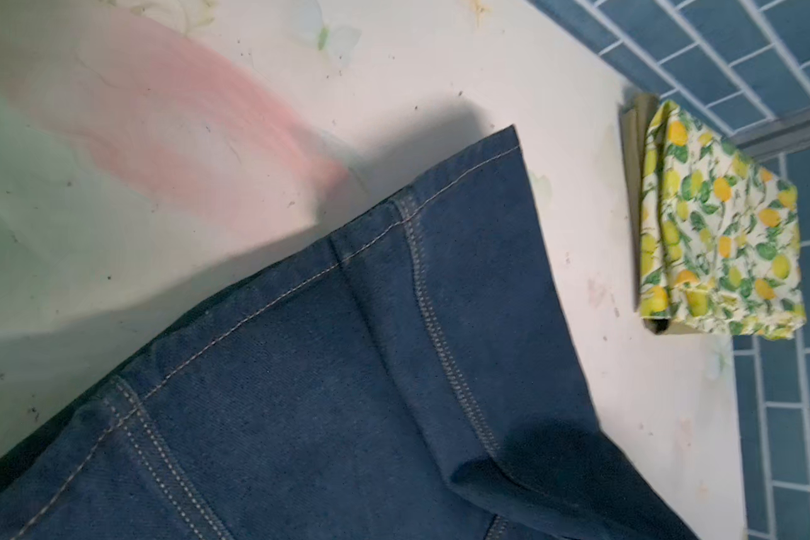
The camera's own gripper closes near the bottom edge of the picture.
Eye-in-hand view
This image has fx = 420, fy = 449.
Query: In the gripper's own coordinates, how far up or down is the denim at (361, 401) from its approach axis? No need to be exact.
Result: down by 5 cm
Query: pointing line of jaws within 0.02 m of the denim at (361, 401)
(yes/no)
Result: no
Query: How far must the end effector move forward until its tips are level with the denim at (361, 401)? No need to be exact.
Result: about 11 cm
